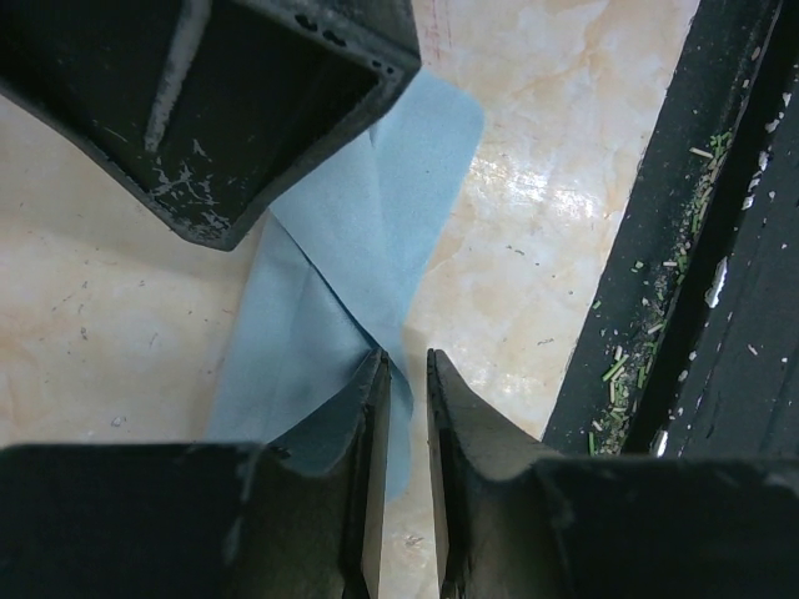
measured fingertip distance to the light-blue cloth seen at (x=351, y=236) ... 0.043 m
